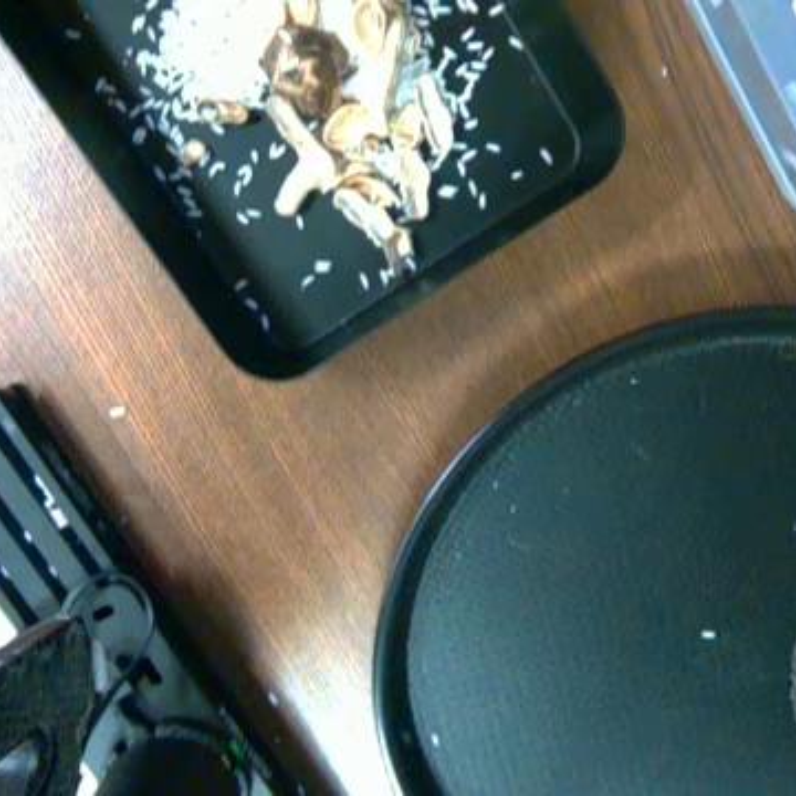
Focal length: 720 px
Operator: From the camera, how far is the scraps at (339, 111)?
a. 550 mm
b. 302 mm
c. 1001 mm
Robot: b
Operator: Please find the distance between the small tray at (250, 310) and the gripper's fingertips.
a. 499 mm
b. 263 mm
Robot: b
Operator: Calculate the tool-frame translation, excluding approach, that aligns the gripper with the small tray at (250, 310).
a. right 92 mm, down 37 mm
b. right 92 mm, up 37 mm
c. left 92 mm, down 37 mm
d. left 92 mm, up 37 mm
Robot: c
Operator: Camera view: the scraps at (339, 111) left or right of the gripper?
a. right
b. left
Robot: b
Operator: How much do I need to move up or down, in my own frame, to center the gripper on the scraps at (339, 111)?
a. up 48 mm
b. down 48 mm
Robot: a
